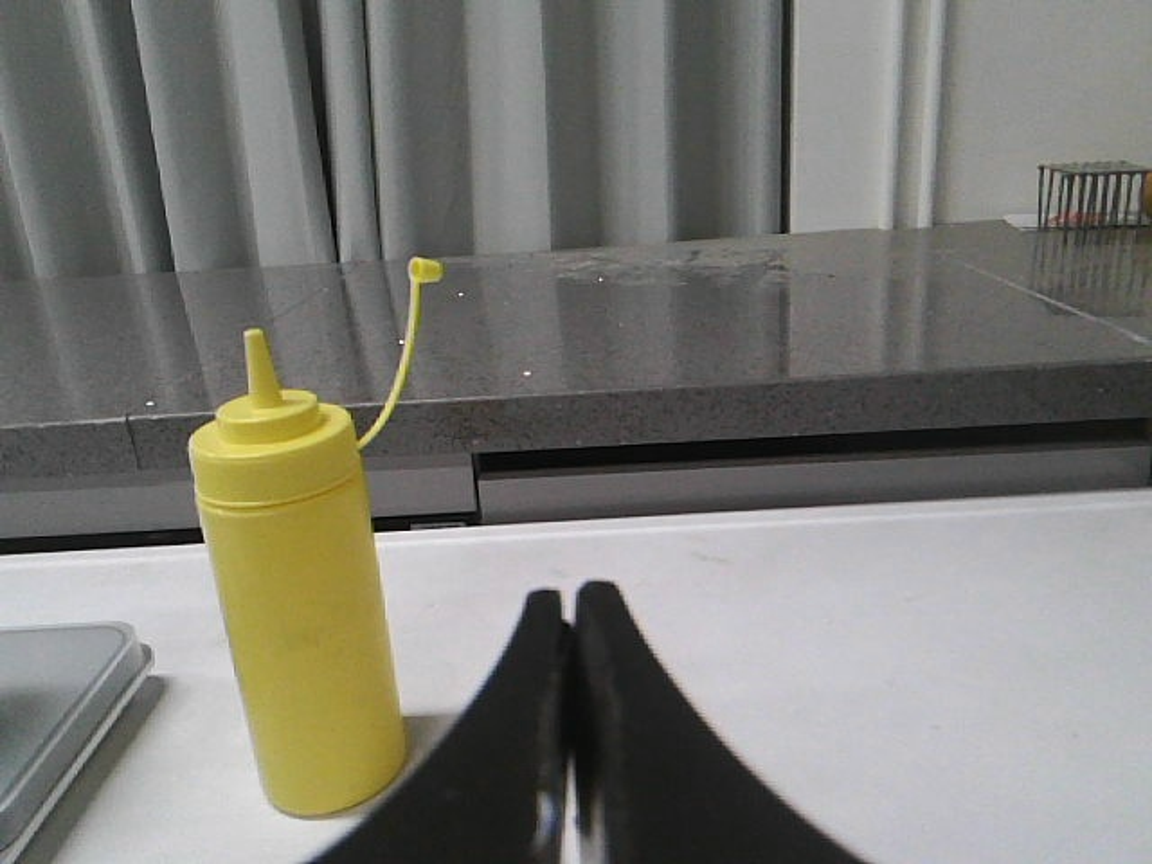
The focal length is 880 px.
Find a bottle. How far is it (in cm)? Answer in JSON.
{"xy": [278, 468], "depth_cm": 32.7}
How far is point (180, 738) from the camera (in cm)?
42.9
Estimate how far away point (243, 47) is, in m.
1.102
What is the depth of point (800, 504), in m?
0.622
